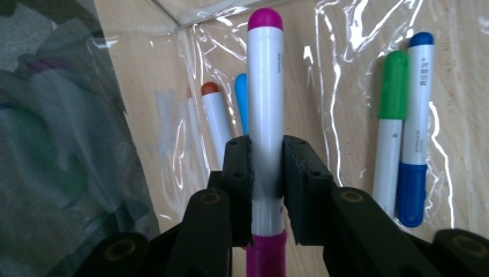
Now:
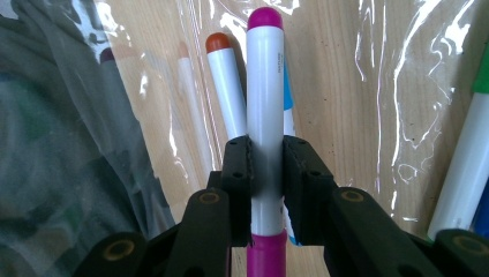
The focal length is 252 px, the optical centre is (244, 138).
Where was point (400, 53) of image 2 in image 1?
[333, 94]
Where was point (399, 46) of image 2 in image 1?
[331, 90]
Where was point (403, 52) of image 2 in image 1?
[334, 94]
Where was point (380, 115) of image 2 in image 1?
[325, 138]
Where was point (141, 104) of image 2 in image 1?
[142, 135]
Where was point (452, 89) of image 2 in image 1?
[367, 118]
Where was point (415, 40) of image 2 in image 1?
[341, 88]
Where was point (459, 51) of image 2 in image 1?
[367, 94]
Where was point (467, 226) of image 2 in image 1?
[391, 212]
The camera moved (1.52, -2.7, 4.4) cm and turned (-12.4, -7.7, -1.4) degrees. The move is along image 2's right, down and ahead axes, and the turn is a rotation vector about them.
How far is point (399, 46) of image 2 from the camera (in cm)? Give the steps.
Match in image 1: (331, 90)
Lens distortion: small
Without the rotation = (331, 90) rotated by (12.4, 7.7, 1.4) degrees = (381, 28)
Disparity in x = 381 - 399 = -18 px
Pixels from centre = 381 - 244 = 137 px
Depth = (focal length * move right - pixels from centre * move ahead) / disparity = (252 * 1.52 - 137 * 4.4) / (-18) = (383.04 - 602.8) / (-18) = -219.76 / (-18) = 12.2 cm
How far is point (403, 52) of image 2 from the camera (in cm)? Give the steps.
Match in image 1: (334, 94)
Lens distortion: small
Without the rotation = (334, 94) rotated by (12.4, 7.7, 1.4) degrees = (384, 33)
Disparity in x = 384 - 403 = -19 px
Pixels from centre = 384 - 244 = 140 px
Depth = (focal length * move right - pixels from centre * move ahead) / disparity = (252 * 1.52 - 140 * 4.4) / (-19) = (383.04 - 616) / (-19) = -232.96 / (-19) = 12.3 cm
